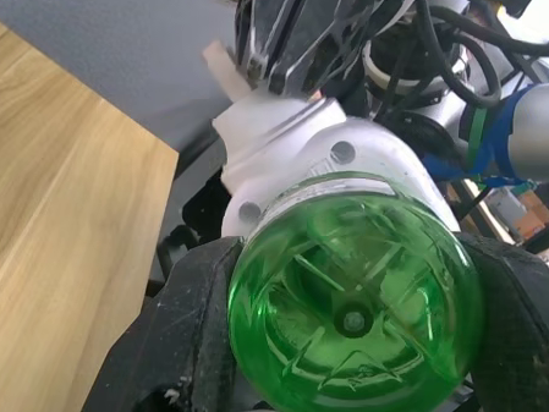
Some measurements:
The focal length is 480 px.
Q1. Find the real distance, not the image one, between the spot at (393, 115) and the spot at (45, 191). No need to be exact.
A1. 11 inches

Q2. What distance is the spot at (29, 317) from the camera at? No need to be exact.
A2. 13 inches

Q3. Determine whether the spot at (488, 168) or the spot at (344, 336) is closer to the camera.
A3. the spot at (344, 336)

